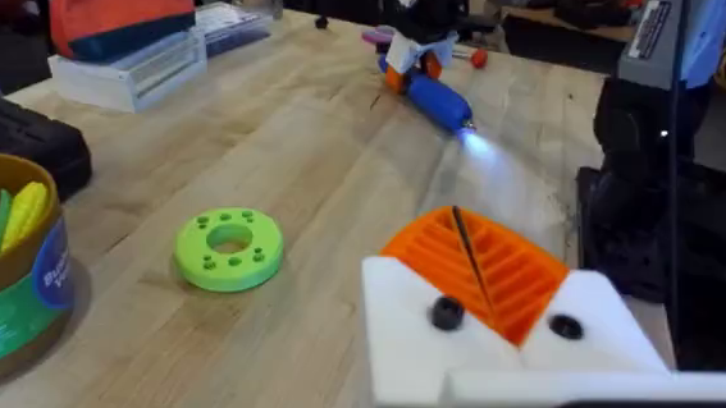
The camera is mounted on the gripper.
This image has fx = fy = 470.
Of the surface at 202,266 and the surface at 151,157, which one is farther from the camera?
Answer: The surface at 151,157
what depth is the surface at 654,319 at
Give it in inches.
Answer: Around 15.6 inches
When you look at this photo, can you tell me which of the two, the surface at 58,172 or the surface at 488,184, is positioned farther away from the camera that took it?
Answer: The surface at 488,184
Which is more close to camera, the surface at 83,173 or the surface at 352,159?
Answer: The surface at 83,173
